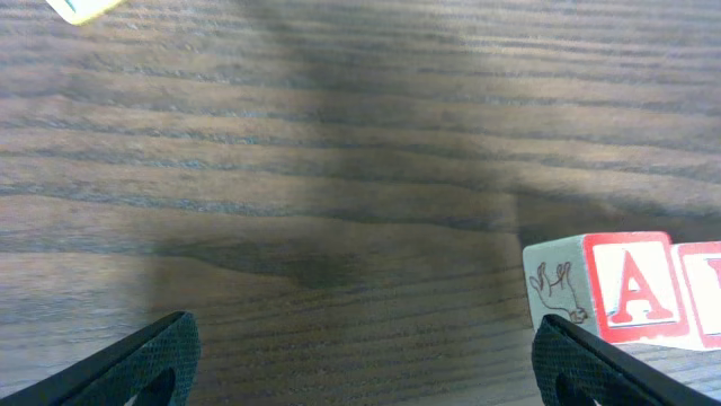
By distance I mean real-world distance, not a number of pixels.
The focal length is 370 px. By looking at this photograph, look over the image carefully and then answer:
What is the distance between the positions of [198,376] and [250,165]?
6.5 cm

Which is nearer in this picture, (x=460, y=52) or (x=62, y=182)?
(x=62, y=182)

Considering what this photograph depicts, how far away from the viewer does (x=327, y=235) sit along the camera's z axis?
0.396ft

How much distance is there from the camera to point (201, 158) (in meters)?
0.12

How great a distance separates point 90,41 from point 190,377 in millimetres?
114

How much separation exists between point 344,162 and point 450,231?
4.4 centimetres

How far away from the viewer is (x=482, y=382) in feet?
0.39

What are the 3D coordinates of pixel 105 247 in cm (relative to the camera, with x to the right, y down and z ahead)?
(-7.7, 1.3, 10.8)

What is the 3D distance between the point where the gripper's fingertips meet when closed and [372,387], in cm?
2.9

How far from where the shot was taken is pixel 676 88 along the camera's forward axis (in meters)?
0.16

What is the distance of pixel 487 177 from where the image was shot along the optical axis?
136 millimetres

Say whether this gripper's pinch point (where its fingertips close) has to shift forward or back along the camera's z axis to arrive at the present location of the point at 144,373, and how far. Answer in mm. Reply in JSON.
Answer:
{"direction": "back", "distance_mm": 21}

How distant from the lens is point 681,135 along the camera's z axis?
15.7 centimetres

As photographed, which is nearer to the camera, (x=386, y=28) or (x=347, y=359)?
(x=347, y=359)

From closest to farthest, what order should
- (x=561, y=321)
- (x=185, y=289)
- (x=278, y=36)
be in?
(x=561, y=321)
(x=185, y=289)
(x=278, y=36)

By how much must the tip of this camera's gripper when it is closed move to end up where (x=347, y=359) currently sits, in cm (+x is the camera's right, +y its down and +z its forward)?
(-0.4, 1.4, 1.7)

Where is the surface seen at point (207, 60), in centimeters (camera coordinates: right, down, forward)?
(-5.5, -5.0, 12.8)

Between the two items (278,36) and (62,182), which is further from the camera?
(278,36)

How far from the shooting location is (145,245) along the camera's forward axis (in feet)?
0.36

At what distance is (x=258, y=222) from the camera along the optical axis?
0.386 ft

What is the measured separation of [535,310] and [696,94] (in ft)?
0.43

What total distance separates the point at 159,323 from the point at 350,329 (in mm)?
55

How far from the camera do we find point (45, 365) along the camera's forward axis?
0.10 m

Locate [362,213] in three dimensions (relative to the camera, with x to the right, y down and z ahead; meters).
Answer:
(0.000, 0.004, 0.124)

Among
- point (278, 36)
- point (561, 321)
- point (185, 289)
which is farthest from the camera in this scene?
point (278, 36)

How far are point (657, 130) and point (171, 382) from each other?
199mm

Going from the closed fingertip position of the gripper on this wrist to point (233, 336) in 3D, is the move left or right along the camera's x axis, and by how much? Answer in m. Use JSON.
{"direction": "left", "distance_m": 0.038}
